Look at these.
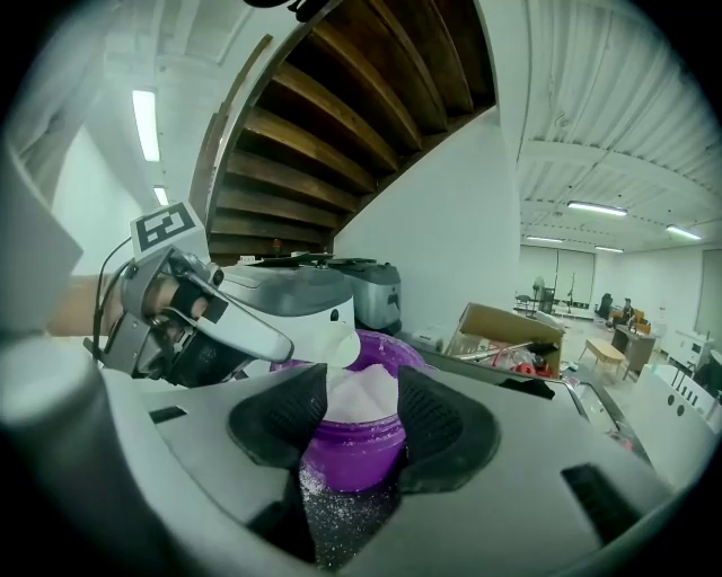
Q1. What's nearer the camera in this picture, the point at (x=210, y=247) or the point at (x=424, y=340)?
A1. Looks like the point at (x=424, y=340).

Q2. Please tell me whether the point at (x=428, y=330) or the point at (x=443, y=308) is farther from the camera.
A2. The point at (x=443, y=308), I'd say.

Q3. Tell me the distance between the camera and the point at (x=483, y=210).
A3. 103.4 centimeters.

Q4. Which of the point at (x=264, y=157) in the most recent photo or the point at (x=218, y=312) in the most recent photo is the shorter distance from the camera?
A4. The point at (x=218, y=312) in the most recent photo is nearer the lens.

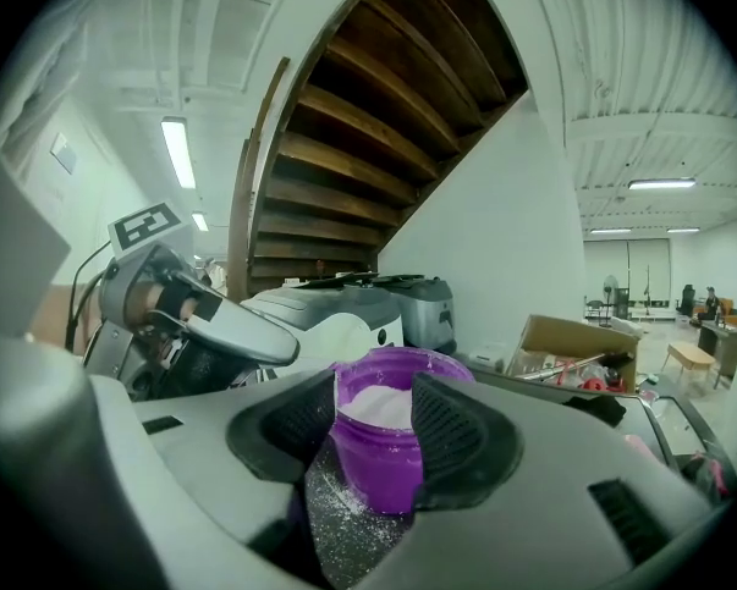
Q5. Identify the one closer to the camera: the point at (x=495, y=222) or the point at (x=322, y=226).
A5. That would be the point at (x=495, y=222).

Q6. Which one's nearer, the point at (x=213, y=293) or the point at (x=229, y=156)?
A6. Pretty sure it's the point at (x=213, y=293).

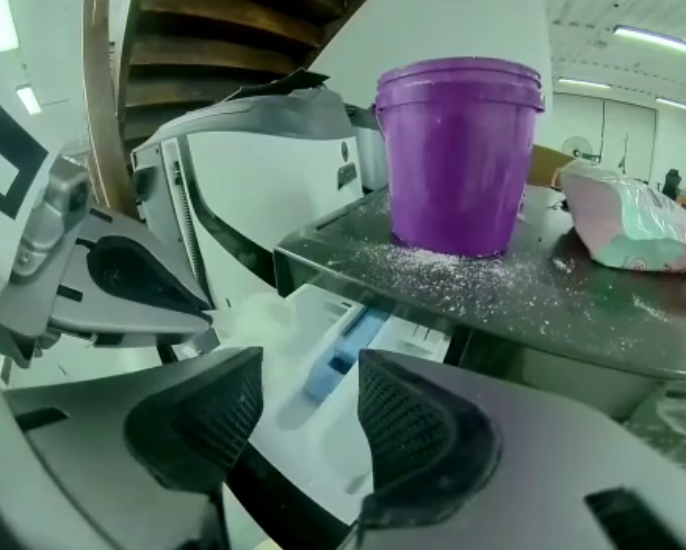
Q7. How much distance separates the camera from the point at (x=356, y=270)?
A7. 20.3 centimeters.

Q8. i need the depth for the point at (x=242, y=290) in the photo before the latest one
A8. Somewhere near 129.4 centimeters.

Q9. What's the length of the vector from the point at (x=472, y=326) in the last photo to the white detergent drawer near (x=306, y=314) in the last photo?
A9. ~16.3 centimeters

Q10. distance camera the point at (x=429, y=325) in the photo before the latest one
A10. Estimated at 105.0 centimeters.

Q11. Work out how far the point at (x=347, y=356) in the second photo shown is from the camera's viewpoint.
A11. About 15.0 centimeters.

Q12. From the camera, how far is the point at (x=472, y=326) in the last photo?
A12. Close to 14.7 centimeters.

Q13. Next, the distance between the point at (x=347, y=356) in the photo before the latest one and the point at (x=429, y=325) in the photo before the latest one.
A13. Straight line: 98.3 centimeters.

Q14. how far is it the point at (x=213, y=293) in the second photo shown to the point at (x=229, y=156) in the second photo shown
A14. Straight line: 262.4 centimeters.

